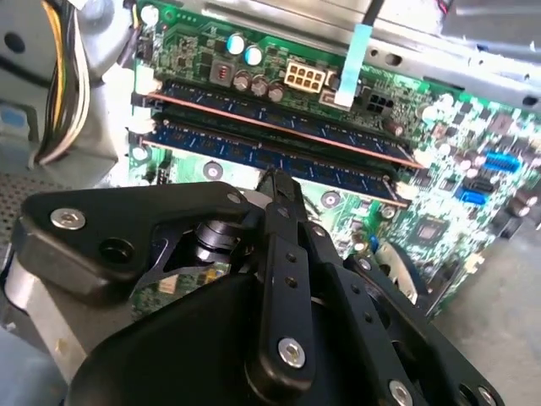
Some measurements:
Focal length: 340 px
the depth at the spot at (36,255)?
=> 2.5 inches
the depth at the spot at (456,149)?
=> 7.5 inches
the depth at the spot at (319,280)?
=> 3.9 inches
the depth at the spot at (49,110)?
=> 7.0 inches
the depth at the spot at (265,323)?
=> 2.6 inches
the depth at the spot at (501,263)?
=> 8.6 inches
